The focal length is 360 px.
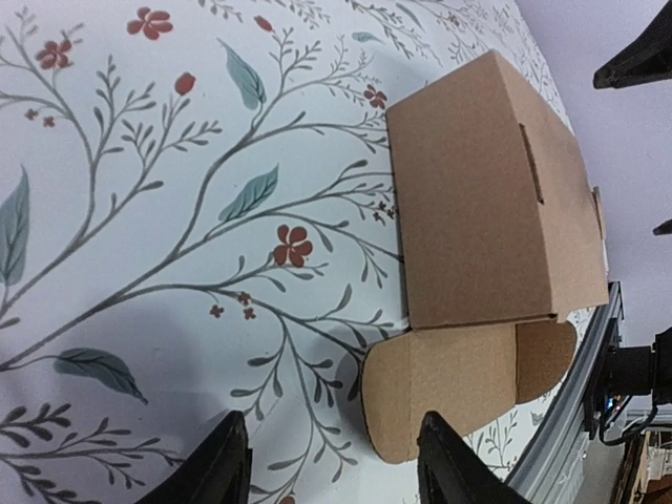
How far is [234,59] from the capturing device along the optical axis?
117 mm

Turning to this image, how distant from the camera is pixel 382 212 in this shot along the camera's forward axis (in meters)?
0.148

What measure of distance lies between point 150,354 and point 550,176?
0.480 ft

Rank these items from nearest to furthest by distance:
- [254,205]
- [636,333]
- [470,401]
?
[254,205] < [470,401] < [636,333]

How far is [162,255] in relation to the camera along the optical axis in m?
0.093

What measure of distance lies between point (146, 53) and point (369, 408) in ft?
0.489

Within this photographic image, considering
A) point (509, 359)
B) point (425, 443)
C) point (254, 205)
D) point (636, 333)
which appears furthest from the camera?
point (636, 333)

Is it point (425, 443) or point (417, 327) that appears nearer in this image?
point (425, 443)

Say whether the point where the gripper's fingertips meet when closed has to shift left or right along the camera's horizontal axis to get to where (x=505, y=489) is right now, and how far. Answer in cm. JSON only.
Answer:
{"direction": "right", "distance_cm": 3.4}

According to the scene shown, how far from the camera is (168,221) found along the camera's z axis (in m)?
0.096

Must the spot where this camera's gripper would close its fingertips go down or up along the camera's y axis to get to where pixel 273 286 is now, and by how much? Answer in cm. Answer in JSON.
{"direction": "up", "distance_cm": 4.0}

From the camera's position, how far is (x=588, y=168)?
46.6 cm

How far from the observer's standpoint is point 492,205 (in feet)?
0.378

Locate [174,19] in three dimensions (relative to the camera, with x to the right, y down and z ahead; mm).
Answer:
(-58, -83, 104)

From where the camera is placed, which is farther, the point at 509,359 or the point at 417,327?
the point at 509,359

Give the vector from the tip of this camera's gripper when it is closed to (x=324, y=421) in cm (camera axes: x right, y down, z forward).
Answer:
(-0.3, 0.9, 2.2)

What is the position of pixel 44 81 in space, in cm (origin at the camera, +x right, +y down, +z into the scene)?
(-8.7, -5.0, 7.6)

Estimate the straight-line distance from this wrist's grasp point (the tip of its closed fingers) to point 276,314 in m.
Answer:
0.041

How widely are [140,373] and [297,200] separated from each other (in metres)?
0.076

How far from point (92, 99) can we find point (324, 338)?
0.109m

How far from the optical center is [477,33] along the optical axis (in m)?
0.269

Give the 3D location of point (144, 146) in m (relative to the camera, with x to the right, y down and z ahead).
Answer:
(-0.056, -0.030, 0.094)

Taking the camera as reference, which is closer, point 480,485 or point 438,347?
point 480,485

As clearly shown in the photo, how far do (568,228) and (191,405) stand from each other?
14.6 centimetres

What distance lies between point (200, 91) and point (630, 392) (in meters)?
0.502

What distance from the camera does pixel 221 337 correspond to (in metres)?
0.100

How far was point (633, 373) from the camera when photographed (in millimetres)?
297
